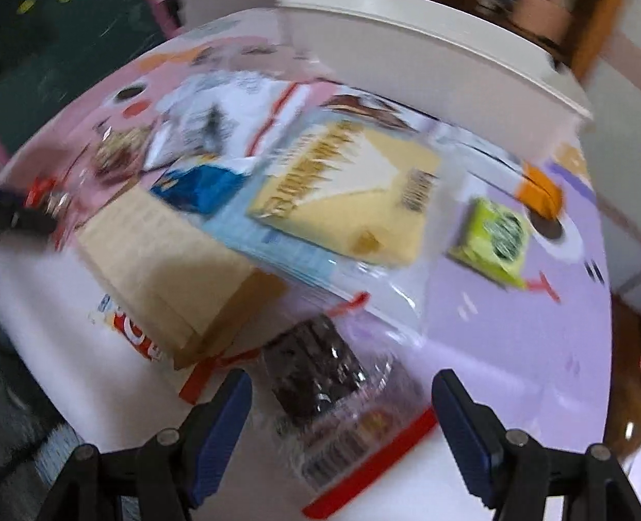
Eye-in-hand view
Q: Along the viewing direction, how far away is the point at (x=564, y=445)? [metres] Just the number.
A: 0.117
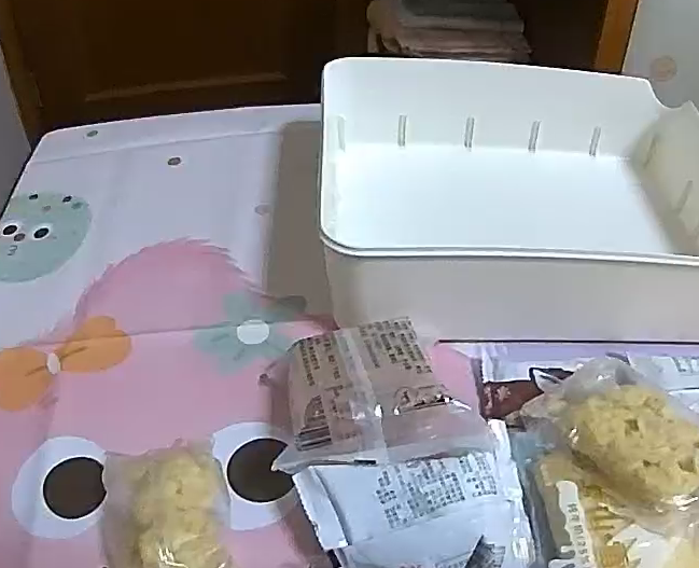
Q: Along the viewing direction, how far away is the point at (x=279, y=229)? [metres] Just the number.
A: 0.503
